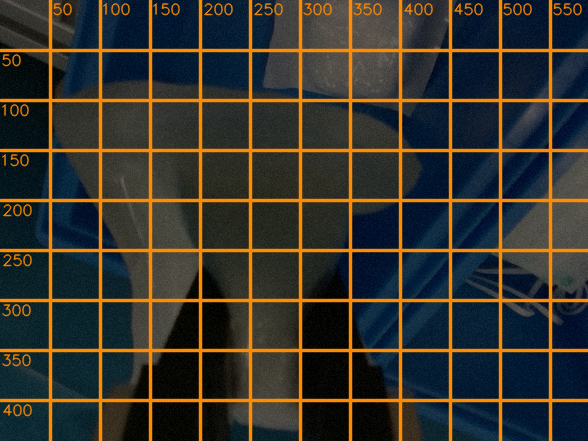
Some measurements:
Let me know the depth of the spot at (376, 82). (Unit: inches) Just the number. 11
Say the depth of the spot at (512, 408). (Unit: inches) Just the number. 11
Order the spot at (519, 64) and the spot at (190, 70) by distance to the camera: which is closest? spot at (519, 64)
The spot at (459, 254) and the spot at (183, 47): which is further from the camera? spot at (183, 47)
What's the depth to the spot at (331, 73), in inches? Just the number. 11
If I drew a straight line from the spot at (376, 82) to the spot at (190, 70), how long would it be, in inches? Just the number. 4
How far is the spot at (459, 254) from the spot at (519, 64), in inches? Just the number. 3
